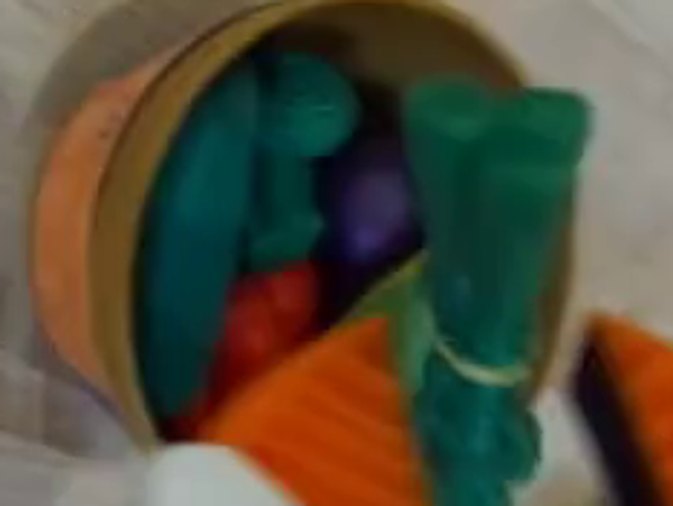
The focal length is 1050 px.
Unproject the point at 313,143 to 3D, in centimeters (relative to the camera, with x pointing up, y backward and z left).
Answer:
(2.9, -28.6, 0.7)

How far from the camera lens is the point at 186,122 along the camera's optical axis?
0.255 metres

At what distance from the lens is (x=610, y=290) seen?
1.488 ft

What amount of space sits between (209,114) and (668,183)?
10.72 inches

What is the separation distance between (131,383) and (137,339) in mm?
25

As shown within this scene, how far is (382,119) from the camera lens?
0.322m

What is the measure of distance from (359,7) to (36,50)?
101 millimetres

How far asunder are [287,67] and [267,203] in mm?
37

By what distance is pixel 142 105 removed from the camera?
0.850ft

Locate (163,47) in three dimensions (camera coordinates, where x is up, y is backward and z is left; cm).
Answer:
(6.5, -33.8, 5.5)

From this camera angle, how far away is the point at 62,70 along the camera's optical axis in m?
0.319

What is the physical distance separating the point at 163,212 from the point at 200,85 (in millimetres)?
31

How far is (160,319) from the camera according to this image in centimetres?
25.3

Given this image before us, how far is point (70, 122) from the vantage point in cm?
31.9

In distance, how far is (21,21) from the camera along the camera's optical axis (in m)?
0.312

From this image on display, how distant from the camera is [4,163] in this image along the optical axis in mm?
309

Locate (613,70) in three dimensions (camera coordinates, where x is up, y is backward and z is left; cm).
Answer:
(7.2, -44.9, -11.1)
